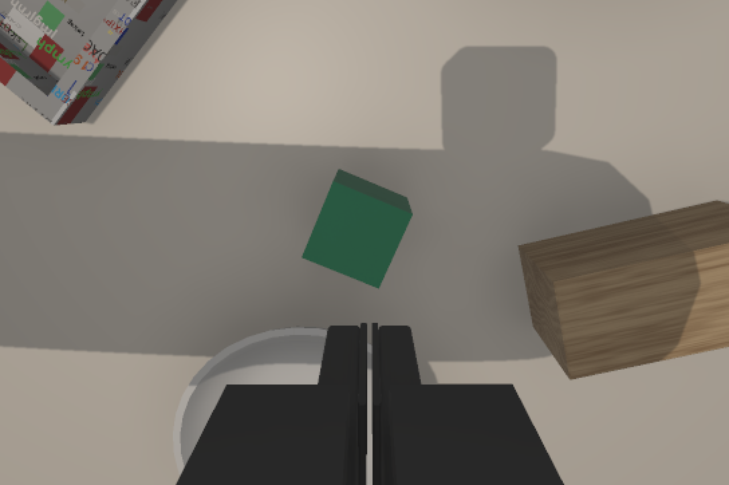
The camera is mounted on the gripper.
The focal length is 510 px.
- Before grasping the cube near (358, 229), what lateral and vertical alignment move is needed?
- 0.4 cm to the left, 0.7 cm up
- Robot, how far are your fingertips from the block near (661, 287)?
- Roughly 12.0 cm
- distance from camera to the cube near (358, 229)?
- Roughly 18.2 cm
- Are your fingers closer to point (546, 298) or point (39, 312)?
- Point (546, 298)
